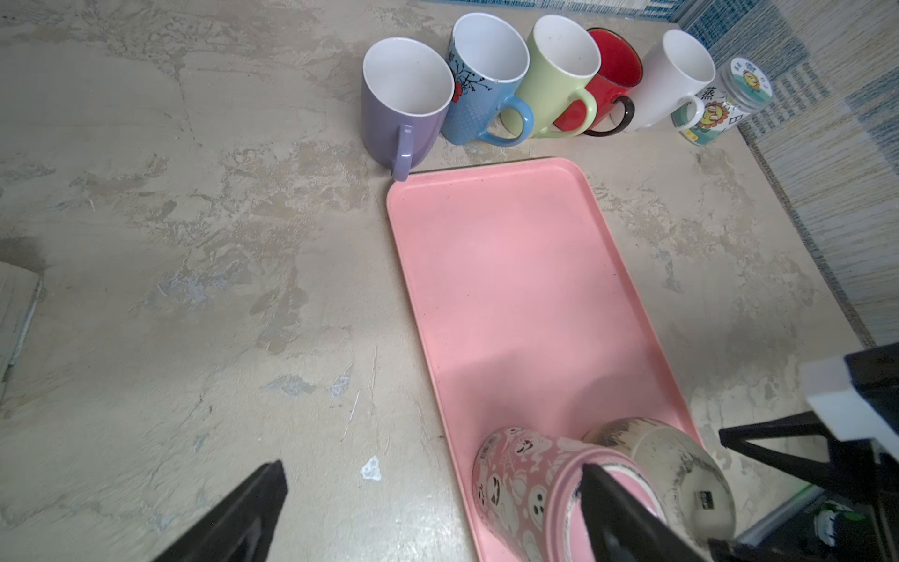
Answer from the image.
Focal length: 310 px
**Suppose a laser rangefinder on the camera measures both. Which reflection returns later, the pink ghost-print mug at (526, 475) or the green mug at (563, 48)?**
the green mug

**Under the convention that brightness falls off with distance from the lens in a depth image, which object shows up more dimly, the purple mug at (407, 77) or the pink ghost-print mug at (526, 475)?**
the purple mug

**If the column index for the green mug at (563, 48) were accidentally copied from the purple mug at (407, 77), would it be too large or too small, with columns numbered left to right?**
too small

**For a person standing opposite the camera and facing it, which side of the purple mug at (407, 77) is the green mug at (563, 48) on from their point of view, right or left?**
left

